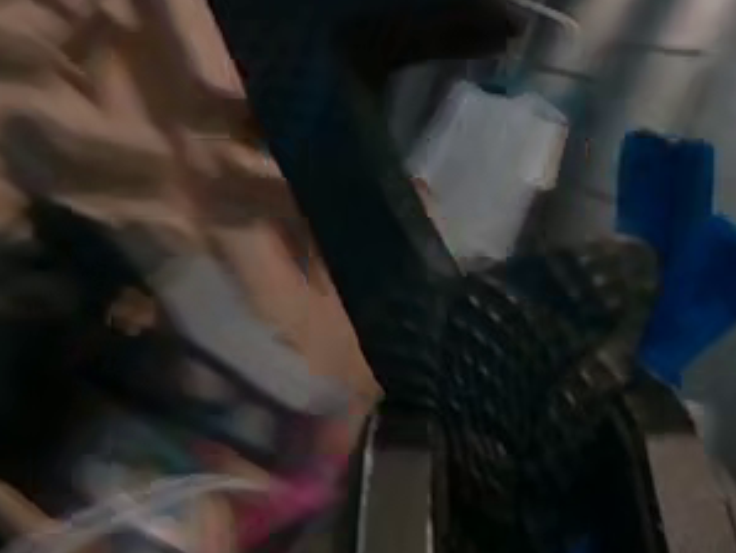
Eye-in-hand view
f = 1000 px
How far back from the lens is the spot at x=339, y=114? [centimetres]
11.4 cm
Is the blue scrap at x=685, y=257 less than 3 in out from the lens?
Nope
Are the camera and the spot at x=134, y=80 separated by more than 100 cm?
Nope
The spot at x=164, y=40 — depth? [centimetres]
52.8 cm
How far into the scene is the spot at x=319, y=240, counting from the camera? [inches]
4.3 in
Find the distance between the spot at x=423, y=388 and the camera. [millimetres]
95 mm
